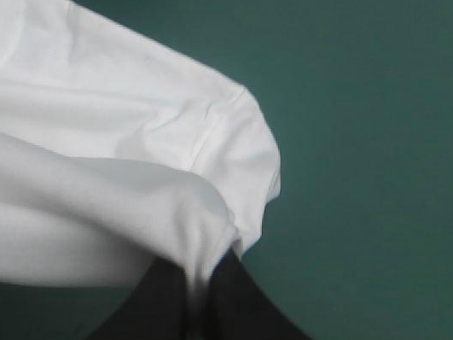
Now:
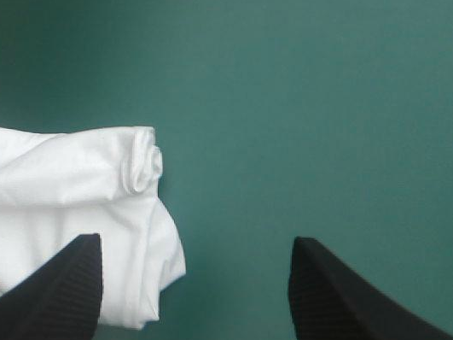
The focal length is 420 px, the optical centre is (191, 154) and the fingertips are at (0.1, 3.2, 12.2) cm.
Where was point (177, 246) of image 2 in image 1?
[278, 170]
